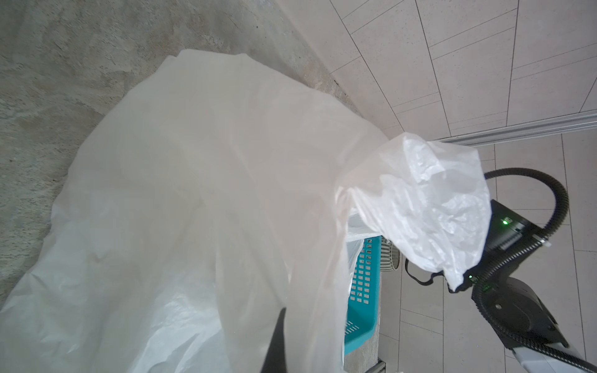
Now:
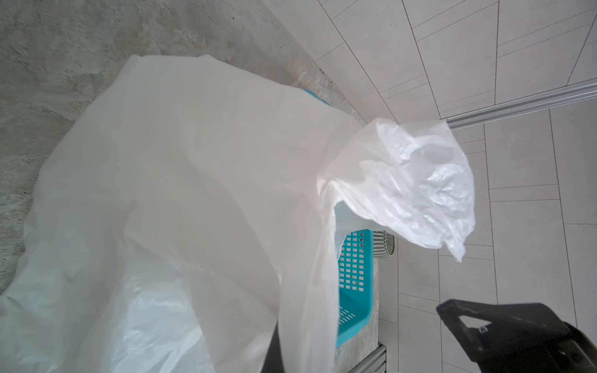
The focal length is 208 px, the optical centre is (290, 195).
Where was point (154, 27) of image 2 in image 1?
[184, 31]
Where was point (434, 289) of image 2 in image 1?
[437, 307]
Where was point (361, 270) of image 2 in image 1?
[367, 282]
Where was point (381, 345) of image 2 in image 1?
[380, 361]
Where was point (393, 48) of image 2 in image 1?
[408, 65]
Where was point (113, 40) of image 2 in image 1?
[146, 41]
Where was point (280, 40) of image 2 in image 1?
[299, 51]
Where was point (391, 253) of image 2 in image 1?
[396, 267]
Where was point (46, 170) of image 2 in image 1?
[74, 160]
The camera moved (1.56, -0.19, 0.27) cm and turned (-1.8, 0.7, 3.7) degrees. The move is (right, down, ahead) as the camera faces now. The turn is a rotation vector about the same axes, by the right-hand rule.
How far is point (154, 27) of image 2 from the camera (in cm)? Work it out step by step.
Same point in image 1: (184, 31)
Lens distortion: small, but non-square pixels can throw off triangulation
Estimated depth ~ 25.8 cm
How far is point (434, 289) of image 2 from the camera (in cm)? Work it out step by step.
Same point in image 1: (437, 307)
Lens distortion: small, but non-square pixels can throw off triangulation
Estimated depth ~ 70.1 cm
